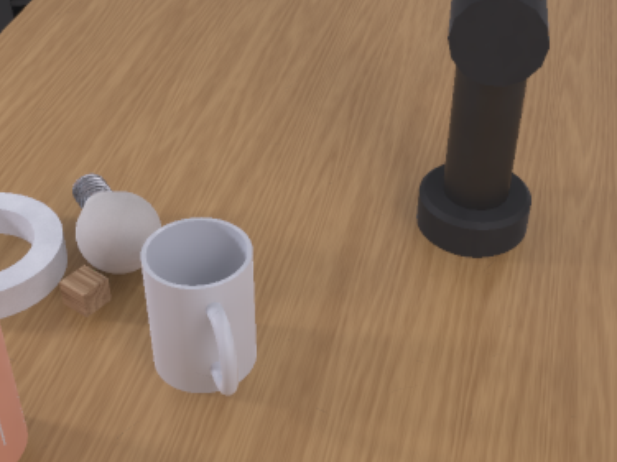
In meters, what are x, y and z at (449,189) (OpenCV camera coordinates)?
(0.106, -0.031, 0.777)

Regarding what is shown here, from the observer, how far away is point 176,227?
26.44 inches

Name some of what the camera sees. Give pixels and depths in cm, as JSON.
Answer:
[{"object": "block", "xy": [86, 290], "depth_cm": 72.4}]

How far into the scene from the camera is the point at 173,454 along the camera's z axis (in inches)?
25.38

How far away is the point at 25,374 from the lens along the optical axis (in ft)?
2.28

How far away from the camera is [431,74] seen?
0.99m

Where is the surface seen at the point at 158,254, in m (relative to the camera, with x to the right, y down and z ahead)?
(-0.094, 0.014, 0.672)

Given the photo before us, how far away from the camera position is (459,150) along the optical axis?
748 mm

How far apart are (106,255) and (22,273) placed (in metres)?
0.06

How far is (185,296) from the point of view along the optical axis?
2.060 ft

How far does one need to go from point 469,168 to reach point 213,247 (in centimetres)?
19.8

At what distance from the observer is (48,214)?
78.4 centimetres

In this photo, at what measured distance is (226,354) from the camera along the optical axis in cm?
61.7
